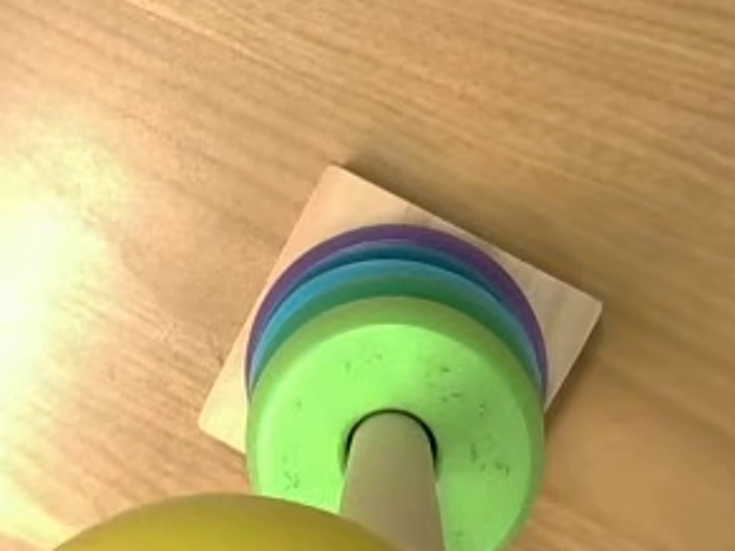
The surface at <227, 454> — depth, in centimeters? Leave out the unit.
29.6
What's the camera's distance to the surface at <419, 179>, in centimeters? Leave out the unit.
28.7
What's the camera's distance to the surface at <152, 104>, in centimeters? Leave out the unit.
28.8
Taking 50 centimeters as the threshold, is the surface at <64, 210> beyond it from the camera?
no
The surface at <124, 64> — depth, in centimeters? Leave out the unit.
28.7
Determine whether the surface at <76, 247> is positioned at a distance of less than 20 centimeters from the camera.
no
